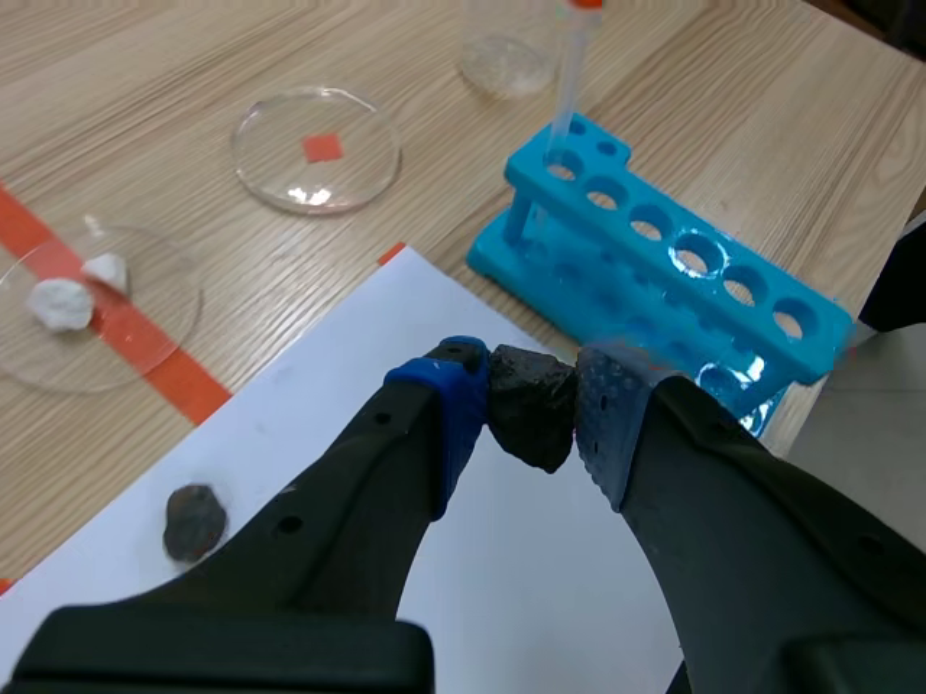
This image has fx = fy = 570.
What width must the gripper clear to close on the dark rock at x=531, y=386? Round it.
About 2 centimetres, judging by the image.
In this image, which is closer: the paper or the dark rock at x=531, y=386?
The dark rock is in front.
